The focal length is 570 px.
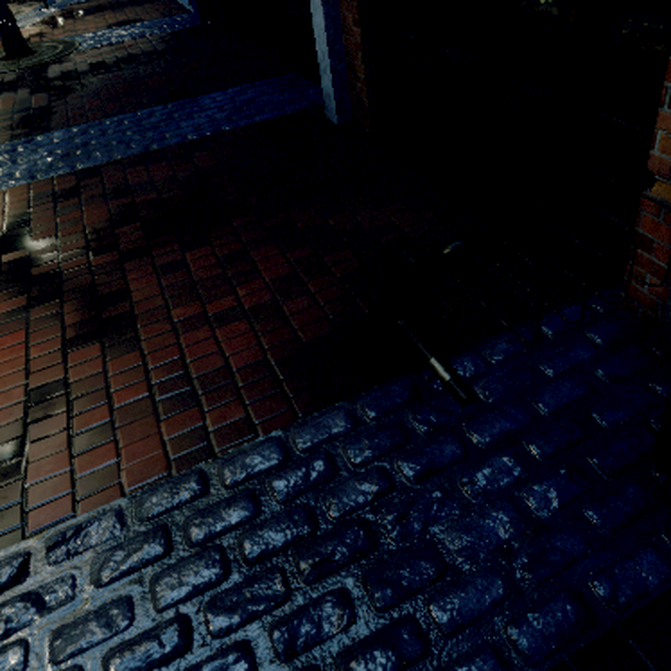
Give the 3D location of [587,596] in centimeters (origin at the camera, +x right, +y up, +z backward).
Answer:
(84, -84, -198)

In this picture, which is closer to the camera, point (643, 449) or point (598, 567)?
point (598, 567)

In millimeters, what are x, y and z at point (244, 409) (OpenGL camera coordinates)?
(-421, -332, -2810)

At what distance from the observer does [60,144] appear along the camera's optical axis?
5.72 m

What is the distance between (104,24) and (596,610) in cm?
1187

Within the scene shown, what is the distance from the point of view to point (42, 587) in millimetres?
2290

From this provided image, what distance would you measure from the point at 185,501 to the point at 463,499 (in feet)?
3.66

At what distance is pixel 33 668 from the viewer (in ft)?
6.85

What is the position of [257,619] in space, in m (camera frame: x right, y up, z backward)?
(-0.26, -0.94, -2.09)

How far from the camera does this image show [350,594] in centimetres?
210

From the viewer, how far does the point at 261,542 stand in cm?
229

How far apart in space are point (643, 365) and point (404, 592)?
151cm

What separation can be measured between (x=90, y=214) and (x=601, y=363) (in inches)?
151

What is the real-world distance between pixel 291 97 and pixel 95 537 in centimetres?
491

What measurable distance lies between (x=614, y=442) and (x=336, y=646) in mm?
1325

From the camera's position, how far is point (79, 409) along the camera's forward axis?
296 centimetres

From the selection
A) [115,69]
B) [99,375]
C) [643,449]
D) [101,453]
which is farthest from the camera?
[115,69]

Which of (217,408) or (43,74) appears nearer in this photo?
(217,408)

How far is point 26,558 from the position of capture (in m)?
2.38

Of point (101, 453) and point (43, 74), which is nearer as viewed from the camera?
point (101, 453)

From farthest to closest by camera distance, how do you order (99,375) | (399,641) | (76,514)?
1. (99,375)
2. (76,514)
3. (399,641)

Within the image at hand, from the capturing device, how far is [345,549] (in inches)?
87.4

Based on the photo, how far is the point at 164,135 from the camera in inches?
219
